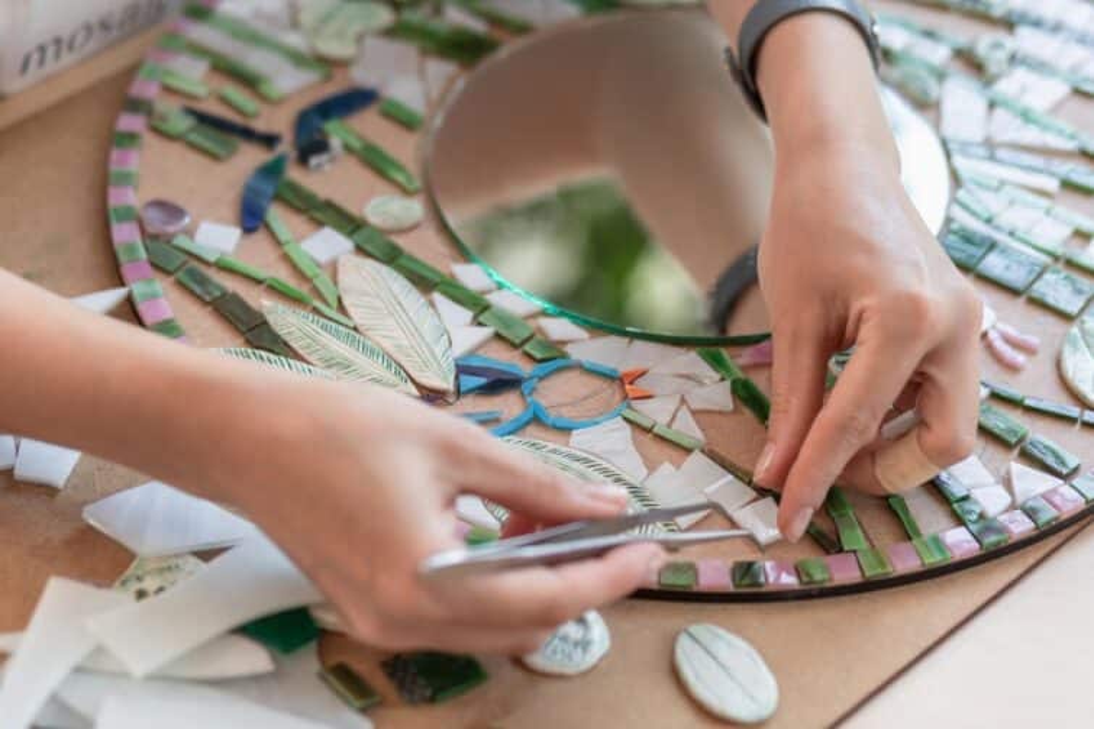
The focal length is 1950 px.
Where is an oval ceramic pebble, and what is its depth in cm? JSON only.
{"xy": [573, 647], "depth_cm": 59.2}
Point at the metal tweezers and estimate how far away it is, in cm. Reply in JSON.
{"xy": [573, 542], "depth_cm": 56.1}
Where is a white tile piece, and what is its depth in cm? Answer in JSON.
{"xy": [203, 607], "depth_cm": 57.8}
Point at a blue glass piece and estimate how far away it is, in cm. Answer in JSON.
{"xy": [331, 112], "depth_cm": 78.8}
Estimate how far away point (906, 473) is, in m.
0.63
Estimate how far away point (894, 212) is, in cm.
64.3
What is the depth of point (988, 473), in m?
0.66
